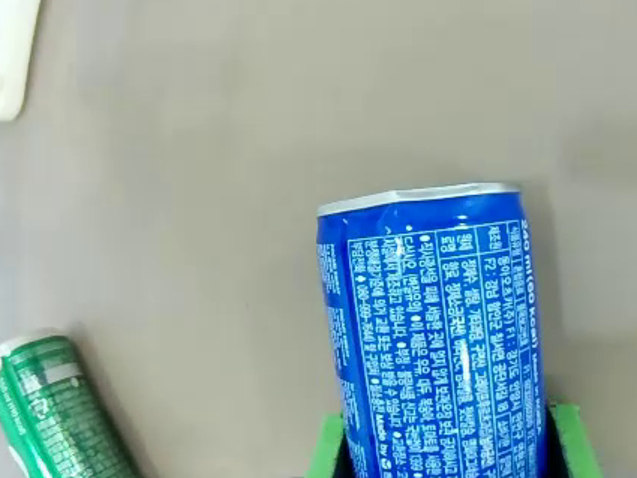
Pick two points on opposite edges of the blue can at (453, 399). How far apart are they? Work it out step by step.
Real size ≈ 4.5 cm
Edge pixels: (344, 409), (544, 391)
Apparent size = sqrt((544 - 344)^2 + (409 - 391)^2) = 201 px
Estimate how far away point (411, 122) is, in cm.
15.5
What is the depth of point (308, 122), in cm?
17.1
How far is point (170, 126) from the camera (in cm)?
19.9
